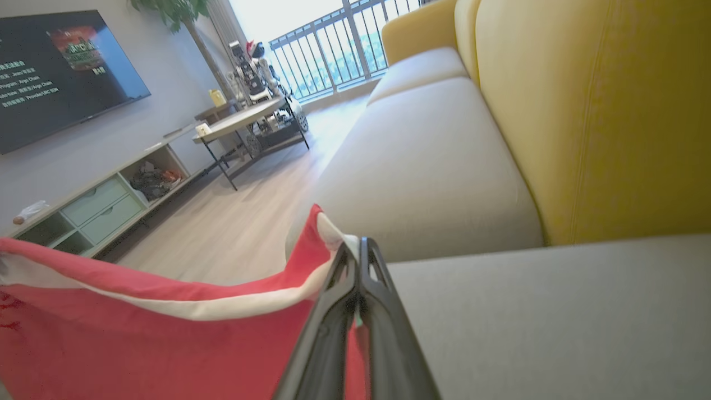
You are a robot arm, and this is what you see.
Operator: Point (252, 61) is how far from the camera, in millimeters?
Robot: I'd say 2782 millimeters.
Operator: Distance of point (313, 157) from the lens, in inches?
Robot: 88.8 inches or so.
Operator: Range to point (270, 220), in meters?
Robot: Roughly 1.599 meters.
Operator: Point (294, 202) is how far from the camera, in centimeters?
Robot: Its depth is about 168.8 centimeters.
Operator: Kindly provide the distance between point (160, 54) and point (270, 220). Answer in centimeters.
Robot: Just about 247.7 centimeters.
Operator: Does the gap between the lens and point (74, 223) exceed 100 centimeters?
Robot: Yes
